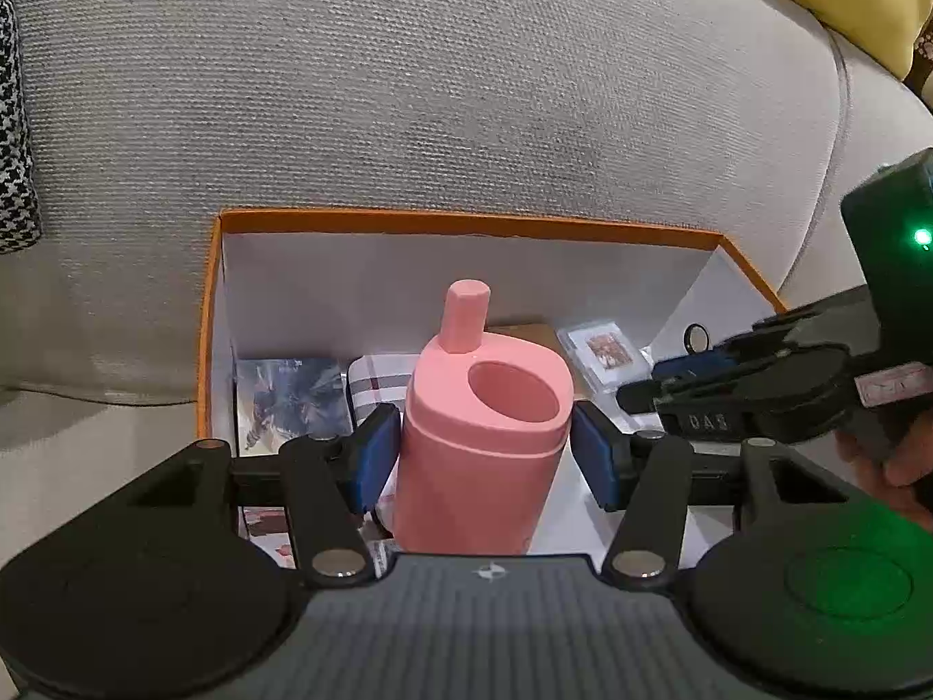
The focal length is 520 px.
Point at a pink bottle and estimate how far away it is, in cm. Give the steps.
Position in the image: (455, 492)
Edge pixels: (405, 411), (567, 430)
Size in the image = sqrt((567 - 405)**2 + (430 - 411)**2) = 163 px
True size ~ 4.2 cm
Distance = focal length * true size / size in the image = 520 * 4.2 / 163 = 13.4 cm
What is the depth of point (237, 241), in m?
0.199
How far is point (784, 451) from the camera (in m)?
0.086
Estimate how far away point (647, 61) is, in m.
0.253
